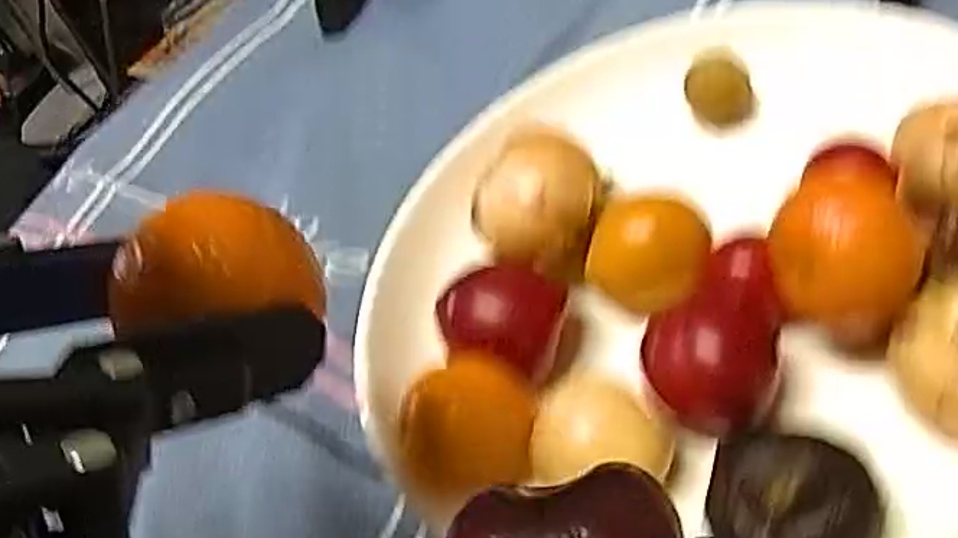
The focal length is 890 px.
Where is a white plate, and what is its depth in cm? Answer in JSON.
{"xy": [834, 67], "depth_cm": 32.1}
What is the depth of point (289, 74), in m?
0.493
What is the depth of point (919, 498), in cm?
22.2
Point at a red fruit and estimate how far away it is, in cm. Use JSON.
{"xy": [505, 315], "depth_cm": 26.4}
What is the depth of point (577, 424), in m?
0.234
